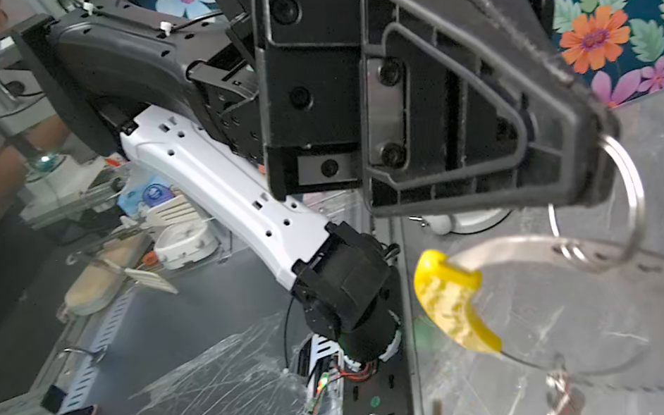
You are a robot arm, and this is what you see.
Prompt: How far does the camera sit from point (172, 409)? A rough figure will do.
Response: 62 centimetres

Prompt: Looking at this photo, is point (112, 33) farther from the camera than point (452, 208)?
Response: yes

Prompt: What's the camera's distance to point (54, 186)? A rough figure will do.
Response: 125 centimetres

Prompt: Work out whether point (151, 332) or point (512, 171) is the more distant one.
Response: point (151, 332)

Prompt: What is the depth value of point (93, 405)? A rough figure will do.
Response: 68 centimetres

Prompt: Estimate how far point (512, 171) lies from point (54, 186) in the physical scene. A rough figure will do.
Response: 133 centimetres

